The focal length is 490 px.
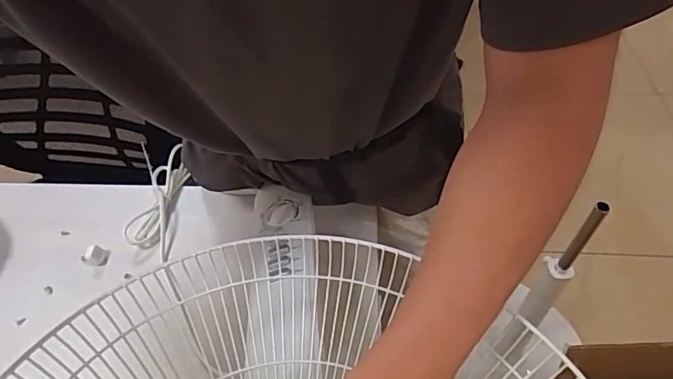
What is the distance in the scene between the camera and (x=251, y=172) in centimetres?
57.8

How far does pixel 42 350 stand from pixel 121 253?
31.0 centimetres

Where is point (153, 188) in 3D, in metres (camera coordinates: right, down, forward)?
(-0.258, -0.001, 0.687)

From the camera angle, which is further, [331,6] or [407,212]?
[407,212]

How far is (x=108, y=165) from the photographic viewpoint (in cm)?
100.4

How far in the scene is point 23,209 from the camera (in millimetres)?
673

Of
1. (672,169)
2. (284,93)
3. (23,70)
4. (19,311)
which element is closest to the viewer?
(284,93)

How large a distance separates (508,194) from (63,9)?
29.3 cm

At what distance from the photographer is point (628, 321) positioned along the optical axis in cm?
171.7

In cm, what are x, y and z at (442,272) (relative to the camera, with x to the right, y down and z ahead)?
(6.8, 5.4, 31.6)

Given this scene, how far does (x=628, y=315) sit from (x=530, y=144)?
1750 millimetres

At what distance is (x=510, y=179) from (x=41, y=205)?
0.638 m

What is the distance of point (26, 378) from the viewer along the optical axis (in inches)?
13.10

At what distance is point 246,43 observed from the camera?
322 millimetres

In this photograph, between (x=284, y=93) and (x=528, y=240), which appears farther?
(x=284, y=93)

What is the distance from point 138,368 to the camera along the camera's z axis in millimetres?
369

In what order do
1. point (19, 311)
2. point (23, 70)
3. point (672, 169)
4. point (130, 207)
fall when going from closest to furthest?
point (19, 311) → point (130, 207) → point (23, 70) → point (672, 169)

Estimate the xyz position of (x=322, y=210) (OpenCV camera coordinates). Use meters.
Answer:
(-0.019, 0.027, 0.649)

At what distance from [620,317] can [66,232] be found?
180.6 cm

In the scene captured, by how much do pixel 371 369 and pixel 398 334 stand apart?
0.028 m

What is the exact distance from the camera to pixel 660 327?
160.7cm

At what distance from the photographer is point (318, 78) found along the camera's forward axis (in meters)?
0.358

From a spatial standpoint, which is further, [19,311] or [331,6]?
[19,311]
